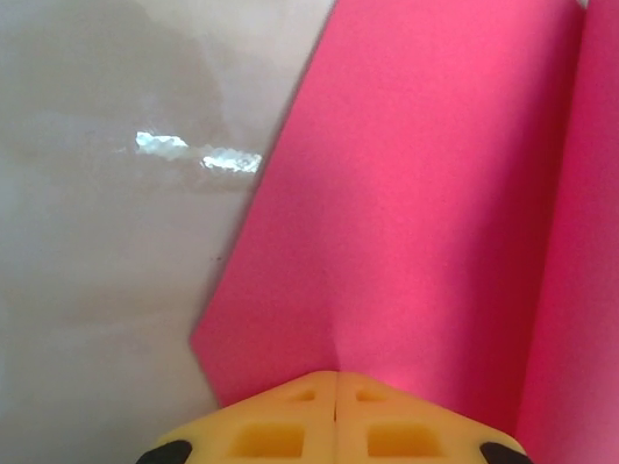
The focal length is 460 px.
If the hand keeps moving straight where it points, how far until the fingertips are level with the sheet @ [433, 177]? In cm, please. 1.6
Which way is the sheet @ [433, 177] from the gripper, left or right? right
